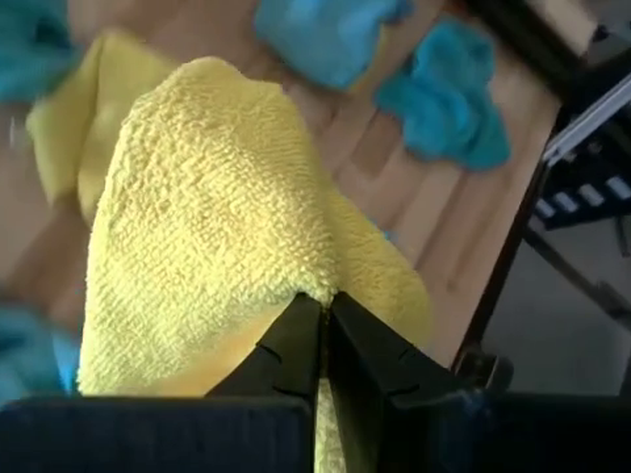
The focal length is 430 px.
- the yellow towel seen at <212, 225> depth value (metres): 0.116
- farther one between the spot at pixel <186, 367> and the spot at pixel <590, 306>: spot at pixel <590, 306>
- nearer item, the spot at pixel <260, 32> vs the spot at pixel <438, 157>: spot at pixel <260, 32>
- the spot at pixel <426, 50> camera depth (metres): 0.489
